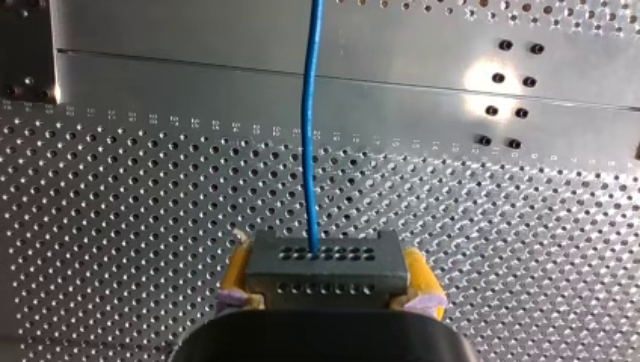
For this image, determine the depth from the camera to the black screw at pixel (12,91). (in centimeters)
The black screw at pixel (12,91) sits about 42.8 centimetres away.
